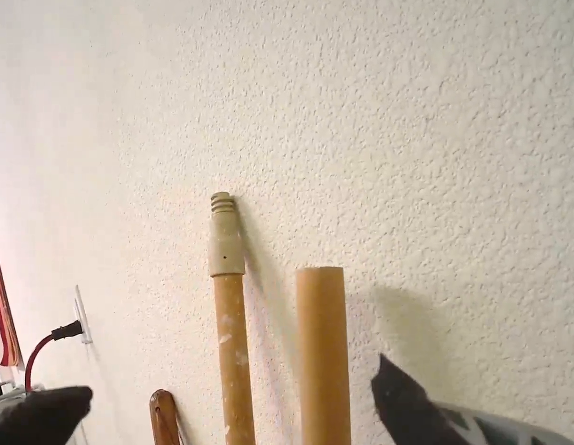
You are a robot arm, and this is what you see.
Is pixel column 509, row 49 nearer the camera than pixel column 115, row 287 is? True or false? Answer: true
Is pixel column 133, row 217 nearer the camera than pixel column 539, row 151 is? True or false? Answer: false
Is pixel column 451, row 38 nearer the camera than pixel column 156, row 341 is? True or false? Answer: true
